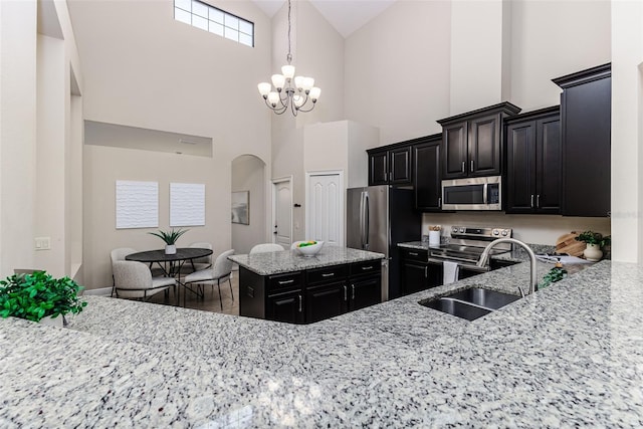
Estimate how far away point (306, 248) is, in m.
2.955
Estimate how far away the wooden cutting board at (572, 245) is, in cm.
321.3
